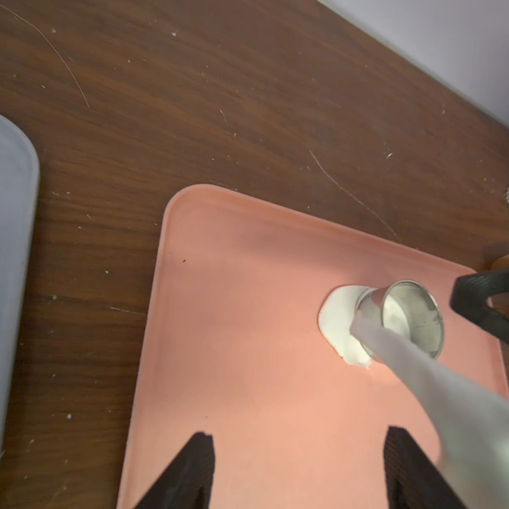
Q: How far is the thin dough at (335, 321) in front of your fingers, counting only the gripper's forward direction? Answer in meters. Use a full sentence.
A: The axial distance from the jaws to the thin dough at (335, 321) is 0.143 m.
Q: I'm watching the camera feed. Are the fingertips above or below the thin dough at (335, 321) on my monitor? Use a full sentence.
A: In the photo, the fingertips are below the thin dough at (335, 321).
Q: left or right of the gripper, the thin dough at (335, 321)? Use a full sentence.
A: Horizontally, the thin dough at (335, 321) is offset from the gripper to the right.
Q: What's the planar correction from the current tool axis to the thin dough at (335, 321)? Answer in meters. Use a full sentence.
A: Aligning the claw with the thin dough at (335, 321) in the gripper's own frame takes 0.044 m to the right and 0.062 m down.
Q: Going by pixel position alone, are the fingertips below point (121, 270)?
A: Yes.
